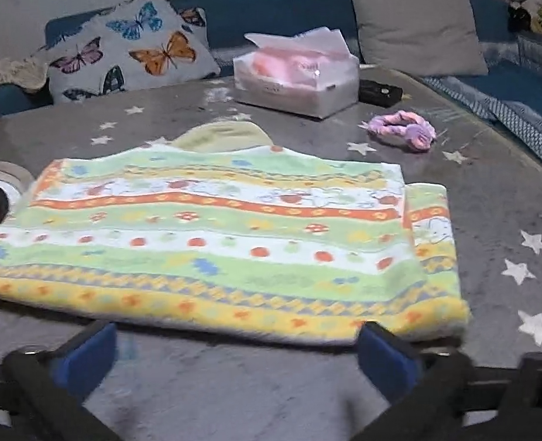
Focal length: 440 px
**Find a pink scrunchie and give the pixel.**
(403,127)

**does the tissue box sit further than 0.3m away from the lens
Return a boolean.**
True

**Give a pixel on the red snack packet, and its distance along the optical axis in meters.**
Not visible

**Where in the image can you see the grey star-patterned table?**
(529,191)

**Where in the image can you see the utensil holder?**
Not in view

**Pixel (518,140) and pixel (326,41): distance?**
1.146m

